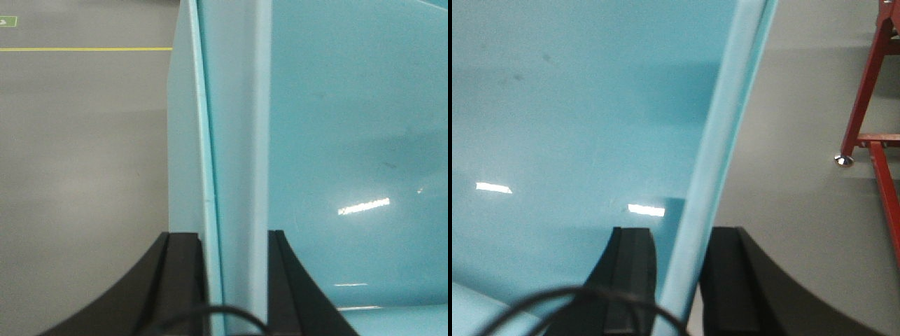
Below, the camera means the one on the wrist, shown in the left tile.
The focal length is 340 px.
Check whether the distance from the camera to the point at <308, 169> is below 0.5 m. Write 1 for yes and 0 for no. 1
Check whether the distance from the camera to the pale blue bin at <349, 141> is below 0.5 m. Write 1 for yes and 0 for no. 1
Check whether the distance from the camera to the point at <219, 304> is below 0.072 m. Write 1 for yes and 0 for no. 0
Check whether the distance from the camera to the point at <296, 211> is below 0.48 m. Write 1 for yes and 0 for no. 1
